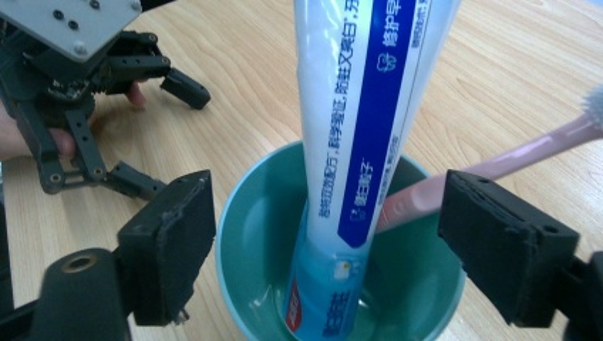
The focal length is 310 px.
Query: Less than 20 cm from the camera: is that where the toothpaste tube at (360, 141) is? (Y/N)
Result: Y
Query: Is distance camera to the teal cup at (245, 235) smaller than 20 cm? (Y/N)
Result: Y
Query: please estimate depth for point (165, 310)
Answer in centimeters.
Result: Approximately 6.8 cm
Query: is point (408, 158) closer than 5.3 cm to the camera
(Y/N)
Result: N
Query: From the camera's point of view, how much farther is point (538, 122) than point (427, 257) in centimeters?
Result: Approximately 13.0 cm
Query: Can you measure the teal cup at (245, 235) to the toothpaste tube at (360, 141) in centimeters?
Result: Approximately 6.9 cm
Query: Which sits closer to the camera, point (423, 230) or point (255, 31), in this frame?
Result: Point (423, 230)
